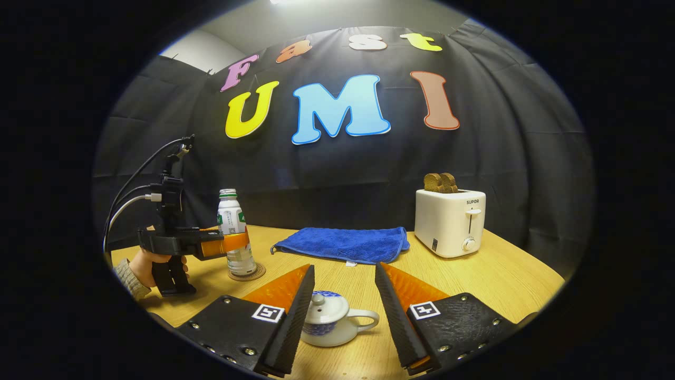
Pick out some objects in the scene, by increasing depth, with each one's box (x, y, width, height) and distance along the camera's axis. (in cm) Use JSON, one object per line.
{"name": "white toaster", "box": [414, 189, 72, 69], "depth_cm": 28.5}
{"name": "blue towel", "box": [271, 227, 139, 38], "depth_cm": 37.6}
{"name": "colorful letter", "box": [410, 71, 49, 59], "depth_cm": 48.4}
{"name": "colorful letter", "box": [292, 74, 99, 71], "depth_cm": 52.9}
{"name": "colorful letter", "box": [225, 81, 54, 58], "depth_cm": 64.8}

